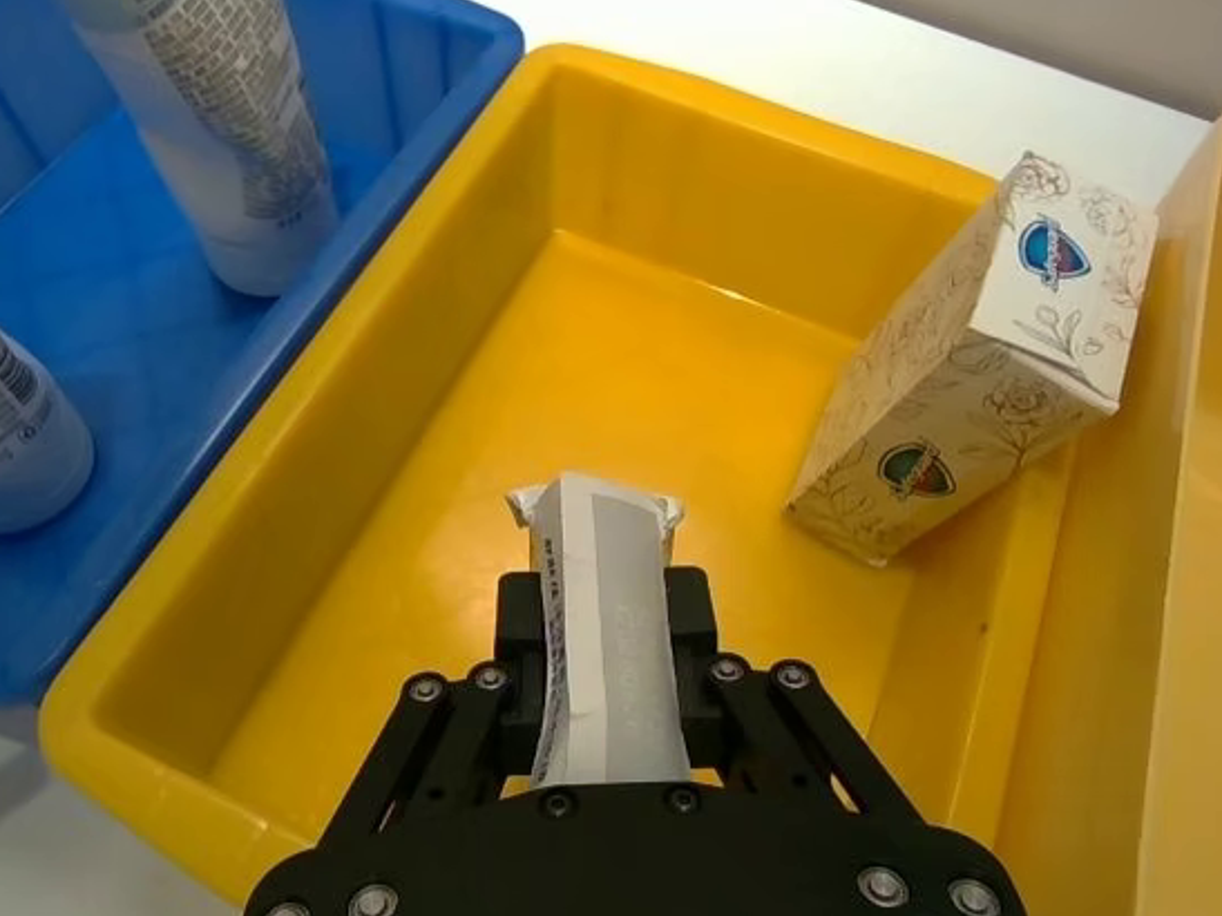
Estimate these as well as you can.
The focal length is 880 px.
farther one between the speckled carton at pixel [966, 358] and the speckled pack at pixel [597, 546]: speckled carton
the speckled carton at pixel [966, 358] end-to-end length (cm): 11.1
